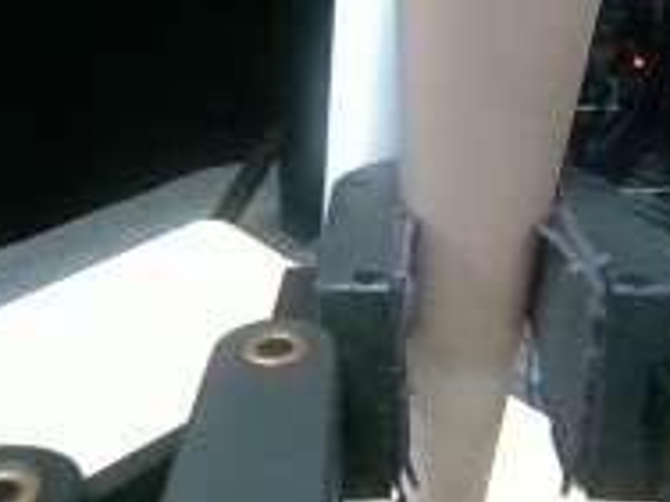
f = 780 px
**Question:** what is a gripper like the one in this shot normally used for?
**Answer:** grabbing and holding things

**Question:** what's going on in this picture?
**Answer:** a dark robot gripper has its two padded jaws on either side of a smooth, pale beige column-shaped object, with a bright white surface behind it.

**Question:** Find the depth of the surface at (575,425).
**Answer:** Roughly 3.2 inches from the viewpoint.

**Question:** is the camera less than 2 inches away from the point at (493,122)
Return a boolean.
**Answer:** False

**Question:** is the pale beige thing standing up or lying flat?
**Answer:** it's standing roughly upright.

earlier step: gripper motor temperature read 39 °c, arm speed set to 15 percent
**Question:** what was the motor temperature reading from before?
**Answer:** the gripper motor read 39 °c.

